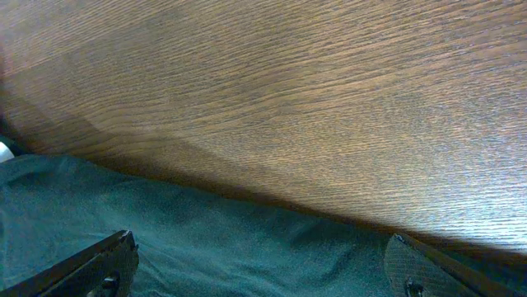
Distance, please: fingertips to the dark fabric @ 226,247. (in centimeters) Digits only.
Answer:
11.6
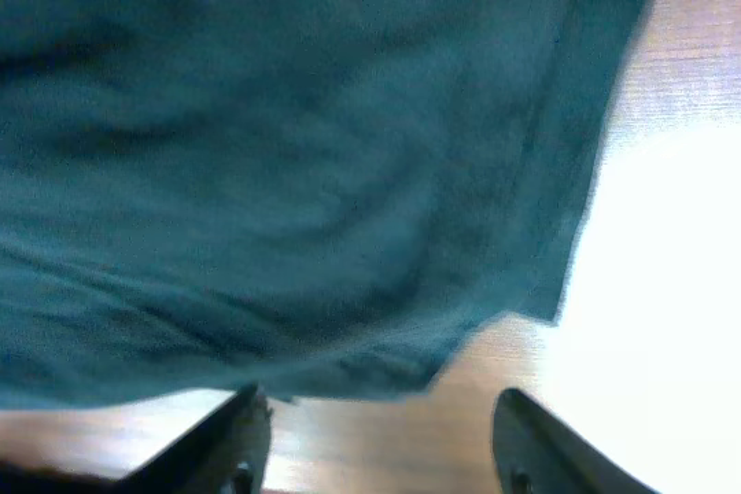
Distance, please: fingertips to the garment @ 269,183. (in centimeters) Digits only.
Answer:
13.3
